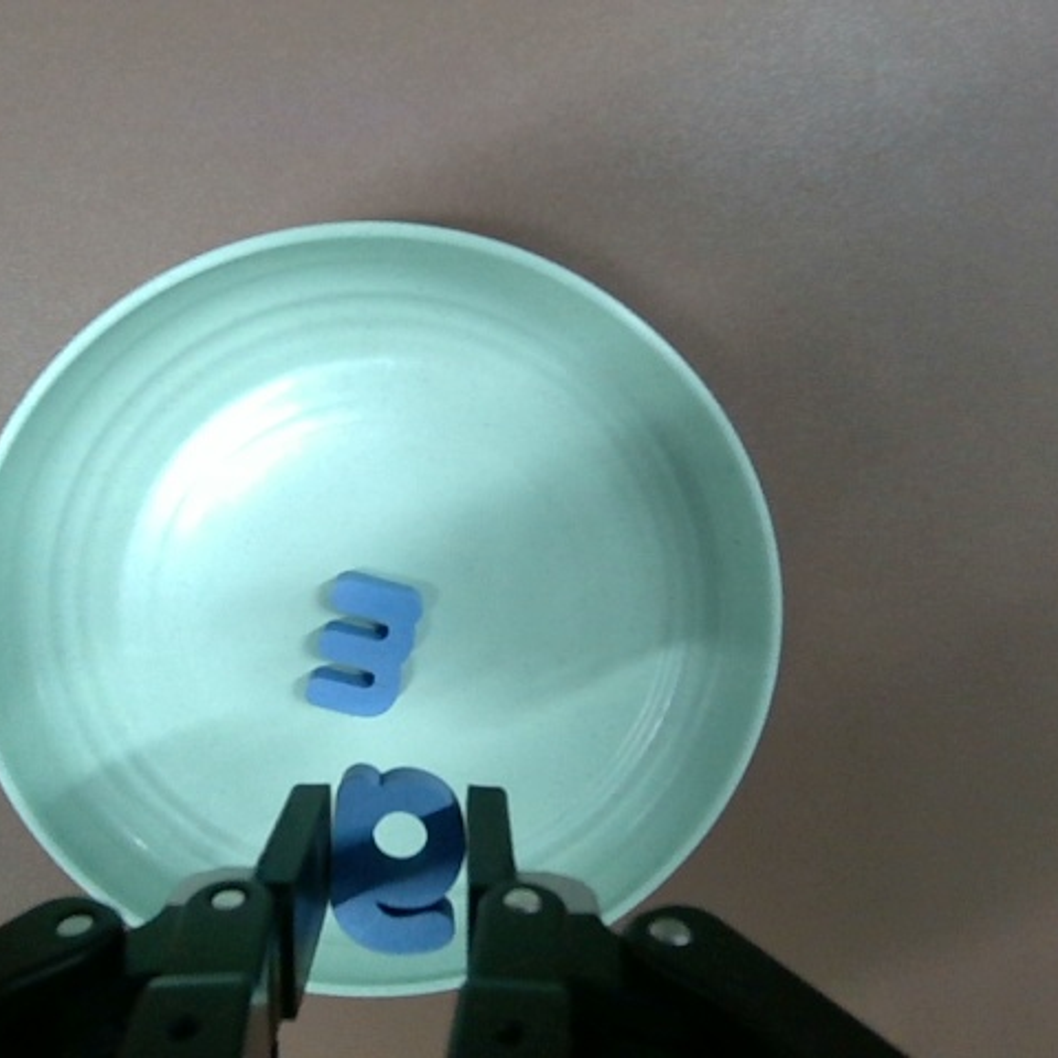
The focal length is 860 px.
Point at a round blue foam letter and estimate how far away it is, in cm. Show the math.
Pixel: (391, 867)
Endpoints: (394, 953), (401, 768)
Apparent size = √((401 - 394)² + (953 - 768)²) = 185 px
Real size ≈ 3.2 cm
Distance = focal length × real size / apparent size = 860 × 3.2 / 185 = 14.9 cm
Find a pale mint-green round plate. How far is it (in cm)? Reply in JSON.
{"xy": [137, 441], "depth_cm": 20.9}
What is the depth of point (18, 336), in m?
0.211
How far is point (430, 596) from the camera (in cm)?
22.8
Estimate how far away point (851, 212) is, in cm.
21.4
